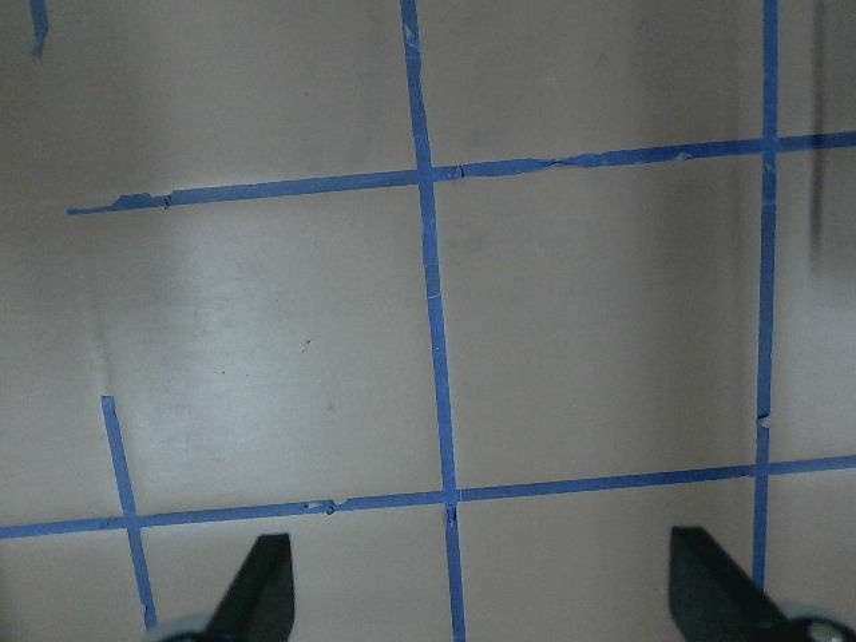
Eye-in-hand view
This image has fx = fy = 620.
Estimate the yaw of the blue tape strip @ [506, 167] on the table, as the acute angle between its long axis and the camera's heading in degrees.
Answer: 85
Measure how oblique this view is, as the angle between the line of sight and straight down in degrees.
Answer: 11
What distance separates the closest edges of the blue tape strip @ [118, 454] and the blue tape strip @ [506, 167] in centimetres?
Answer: 29
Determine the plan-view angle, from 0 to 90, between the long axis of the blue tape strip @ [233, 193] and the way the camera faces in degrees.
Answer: 85
